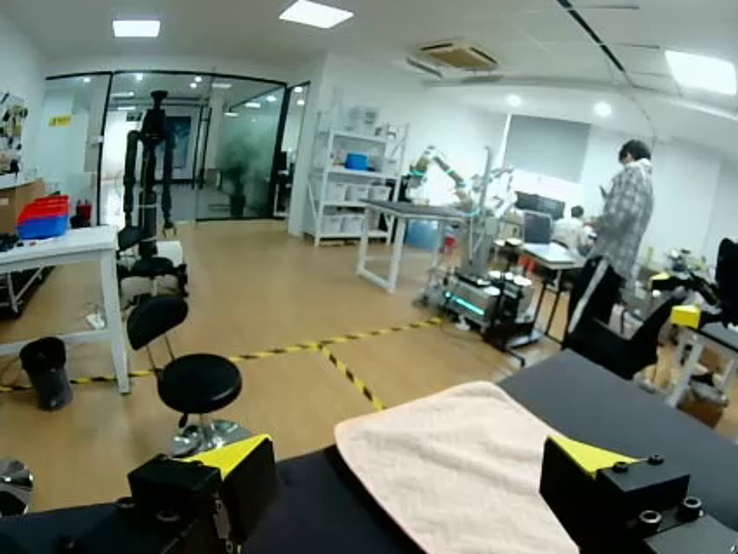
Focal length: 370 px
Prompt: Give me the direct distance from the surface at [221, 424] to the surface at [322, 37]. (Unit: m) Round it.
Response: About 3.3 m

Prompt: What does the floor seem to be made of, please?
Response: Wood or wood-look laminate

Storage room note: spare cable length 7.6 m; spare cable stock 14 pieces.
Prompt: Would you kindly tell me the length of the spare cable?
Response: 7.6 m

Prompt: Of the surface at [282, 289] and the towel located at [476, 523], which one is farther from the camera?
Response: The surface at [282, 289]

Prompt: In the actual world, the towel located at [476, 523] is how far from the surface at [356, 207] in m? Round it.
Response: About 3.8 m

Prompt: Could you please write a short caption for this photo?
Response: A robotics workspace with a cloth laid on a dark table in front of two grippers.

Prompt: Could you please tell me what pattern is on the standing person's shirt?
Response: A plaid check pattern

